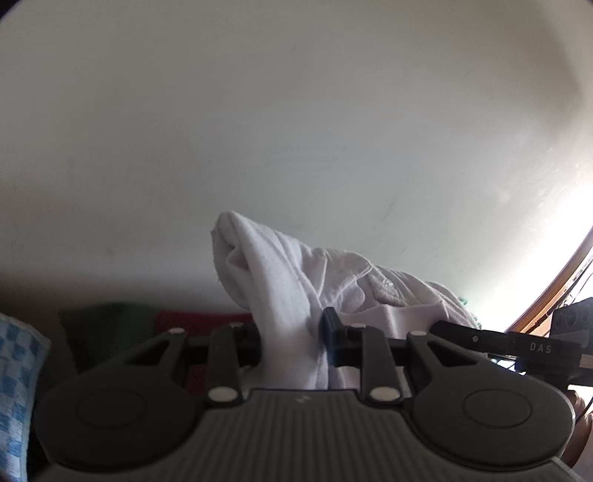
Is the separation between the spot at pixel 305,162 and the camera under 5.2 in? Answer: No.
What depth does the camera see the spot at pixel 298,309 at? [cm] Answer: ~12.2 cm.
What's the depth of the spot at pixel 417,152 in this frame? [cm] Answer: ~28.3 cm.
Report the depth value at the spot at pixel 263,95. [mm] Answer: ~200 mm.
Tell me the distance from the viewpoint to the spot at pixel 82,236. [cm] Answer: ~21.4 cm.
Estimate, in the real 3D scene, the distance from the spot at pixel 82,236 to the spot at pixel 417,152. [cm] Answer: ~37.5 cm.
